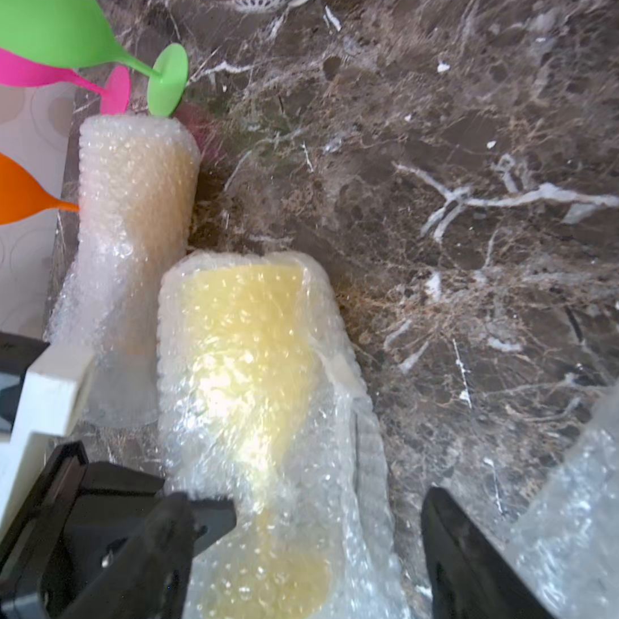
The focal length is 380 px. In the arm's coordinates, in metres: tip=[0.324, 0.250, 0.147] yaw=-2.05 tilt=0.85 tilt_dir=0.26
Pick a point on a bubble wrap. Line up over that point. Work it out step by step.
Bubble wrap: at (268, 426)
Going straight down, the gripper lands at: (466, 424)
Offset right in the image ~ -0.084 m
Offset up in the image ~ -0.001 m
Image right, in the arm's axes = (cos(yaw), sin(yaw)) = (cos(-2.05), sin(-2.05)) = (-0.461, -0.887)
Image up, in the arm's axes = (-sin(yaw), cos(yaw)) = (0.887, -0.461)
Move = offset right * image right + offset up * image up = -0.084 * (-0.461, -0.887) + (-0.001) * (0.887, -0.461) = (0.038, 0.075) m
Goal = tip + move = (0.324, 0.250) + (0.038, 0.075) = (0.362, 0.325) m
Length of the move = sqrt(0.038**2 + 0.075**2) = 0.084 m
Lined up before the move (within 0.02 m)? 0.084 >= 0.02, so no
